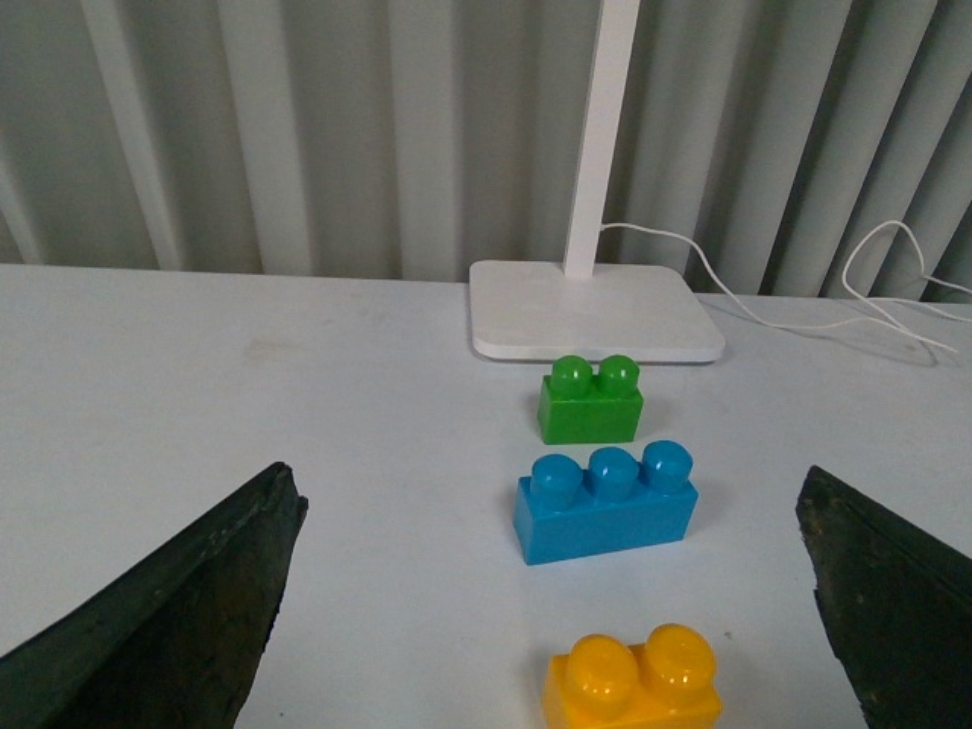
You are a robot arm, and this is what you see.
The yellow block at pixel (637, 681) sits 16.0 cm from the gripper's fingertips.
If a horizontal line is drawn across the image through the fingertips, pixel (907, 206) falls above it.
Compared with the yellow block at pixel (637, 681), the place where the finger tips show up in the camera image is higher.
